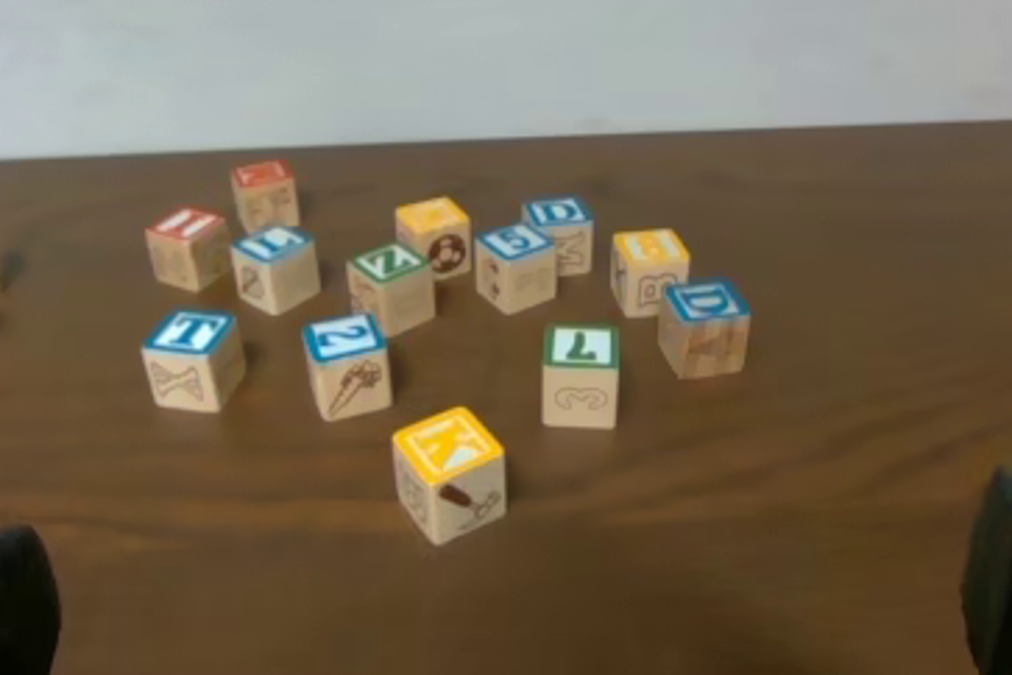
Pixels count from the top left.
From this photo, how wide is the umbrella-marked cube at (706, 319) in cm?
Edge to edge, the umbrella-marked cube at (706, 319) spans 3.7 cm.
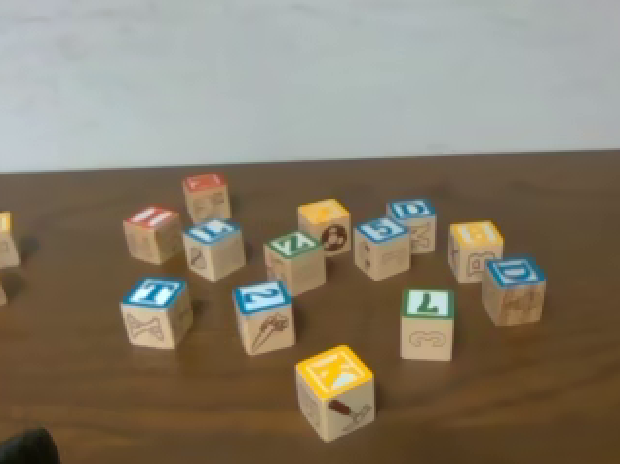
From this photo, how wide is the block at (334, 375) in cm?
Edge to edge, the block at (334, 375) spans 3.9 cm.
